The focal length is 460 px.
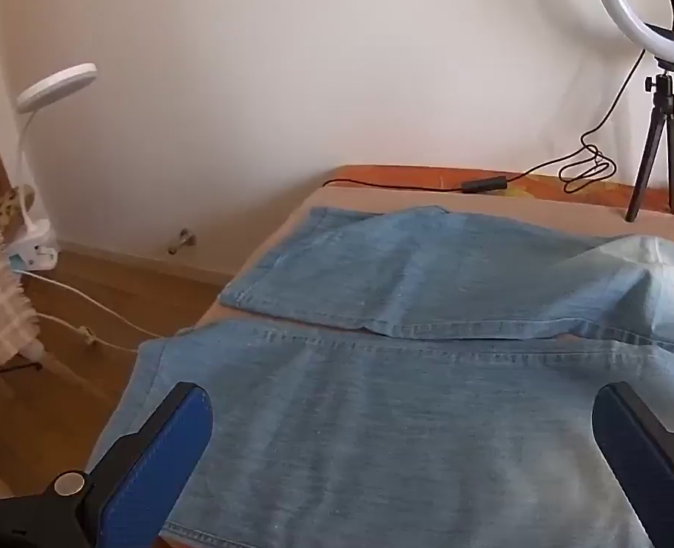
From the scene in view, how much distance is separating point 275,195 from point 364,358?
592 mm

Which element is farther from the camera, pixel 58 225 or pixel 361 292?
pixel 58 225

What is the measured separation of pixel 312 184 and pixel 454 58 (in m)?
0.375

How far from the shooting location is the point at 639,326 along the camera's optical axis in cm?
35.4

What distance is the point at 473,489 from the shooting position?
0.300 meters

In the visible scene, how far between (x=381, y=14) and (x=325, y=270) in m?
0.410

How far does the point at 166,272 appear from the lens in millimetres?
1268

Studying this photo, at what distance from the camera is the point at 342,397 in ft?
1.287

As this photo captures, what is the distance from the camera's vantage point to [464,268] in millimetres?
501

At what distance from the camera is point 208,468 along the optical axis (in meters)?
0.352

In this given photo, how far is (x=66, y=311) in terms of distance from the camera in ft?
3.914

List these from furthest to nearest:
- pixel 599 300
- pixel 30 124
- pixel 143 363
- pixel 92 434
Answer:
1. pixel 30 124
2. pixel 92 434
3. pixel 143 363
4. pixel 599 300

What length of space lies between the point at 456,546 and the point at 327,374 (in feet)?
0.650

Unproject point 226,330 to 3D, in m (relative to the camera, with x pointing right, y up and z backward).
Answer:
(-0.120, -0.061, -0.480)

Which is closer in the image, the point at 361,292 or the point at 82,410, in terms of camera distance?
the point at 361,292

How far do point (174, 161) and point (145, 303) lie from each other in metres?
0.403

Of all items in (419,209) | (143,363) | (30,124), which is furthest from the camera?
(30,124)

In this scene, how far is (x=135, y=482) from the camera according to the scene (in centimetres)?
7.4

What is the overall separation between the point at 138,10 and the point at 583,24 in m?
0.845

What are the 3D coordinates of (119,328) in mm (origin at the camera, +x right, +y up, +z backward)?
(-575, -145, -1097)

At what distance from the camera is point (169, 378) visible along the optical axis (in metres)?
0.438

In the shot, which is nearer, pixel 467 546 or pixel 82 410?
pixel 467 546

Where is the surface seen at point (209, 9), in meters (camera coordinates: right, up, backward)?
(-0.255, 0.482, -0.726)
